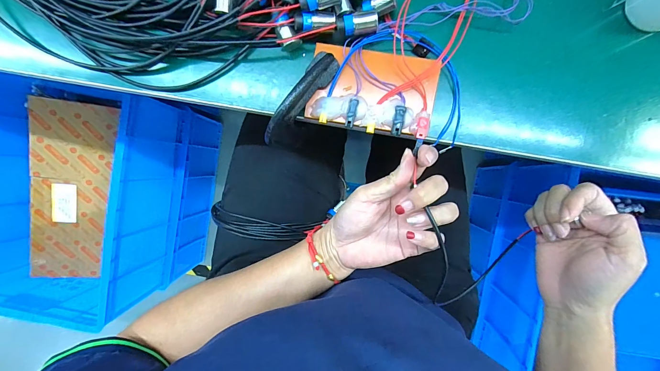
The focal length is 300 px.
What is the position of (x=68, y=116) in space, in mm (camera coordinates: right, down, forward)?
(-629, -166, 725)

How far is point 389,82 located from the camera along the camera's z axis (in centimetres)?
27.8

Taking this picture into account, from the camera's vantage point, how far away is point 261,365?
0.180 metres

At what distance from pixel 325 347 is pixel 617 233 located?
0.875ft

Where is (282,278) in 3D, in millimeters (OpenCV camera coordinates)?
(-48, 94, 306)

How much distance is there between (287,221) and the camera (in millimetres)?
436

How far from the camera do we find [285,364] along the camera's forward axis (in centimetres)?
18.0

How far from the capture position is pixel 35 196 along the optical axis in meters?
0.742

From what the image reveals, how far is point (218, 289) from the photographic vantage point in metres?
0.299

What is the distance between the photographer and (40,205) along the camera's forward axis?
2.450 ft

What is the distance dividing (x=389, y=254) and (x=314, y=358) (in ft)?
0.454

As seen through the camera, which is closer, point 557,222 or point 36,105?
point 557,222

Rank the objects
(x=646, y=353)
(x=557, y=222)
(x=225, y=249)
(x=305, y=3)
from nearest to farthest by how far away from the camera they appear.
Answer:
(x=305, y=3)
(x=557, y=222)
(x=225, y=249)
(x=646, y=353)

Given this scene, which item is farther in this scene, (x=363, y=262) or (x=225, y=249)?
(x=225, y=249)

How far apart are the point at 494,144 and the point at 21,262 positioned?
1.131m

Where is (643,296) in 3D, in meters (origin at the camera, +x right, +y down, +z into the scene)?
(0.685, 0.243, 0.658)

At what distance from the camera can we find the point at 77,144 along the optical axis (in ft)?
2.451

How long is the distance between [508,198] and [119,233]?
0.920 meters

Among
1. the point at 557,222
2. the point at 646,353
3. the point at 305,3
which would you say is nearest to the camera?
the point at 305,3

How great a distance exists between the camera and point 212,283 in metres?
0.305

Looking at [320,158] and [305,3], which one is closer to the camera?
[305,3]

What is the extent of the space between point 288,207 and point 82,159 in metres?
0.655

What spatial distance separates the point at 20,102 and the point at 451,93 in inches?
39.21
